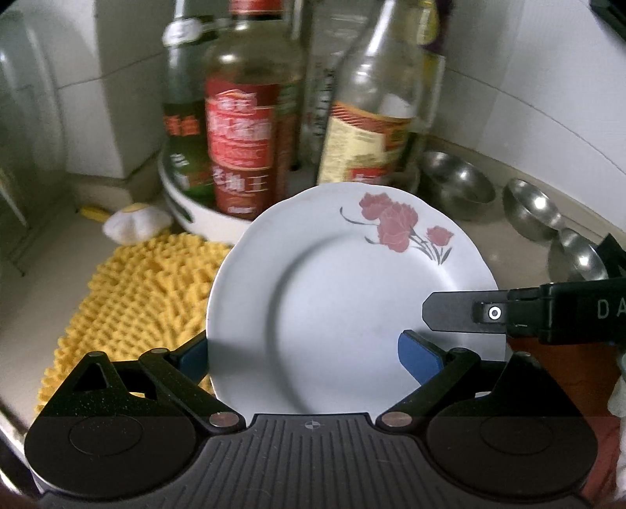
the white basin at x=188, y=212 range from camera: 23.4 cm
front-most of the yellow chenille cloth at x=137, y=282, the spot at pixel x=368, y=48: the spot at pixel x=368, y=48
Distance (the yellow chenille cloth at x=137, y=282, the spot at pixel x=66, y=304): 9.4 cm
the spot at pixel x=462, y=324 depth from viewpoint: 11.4 cm
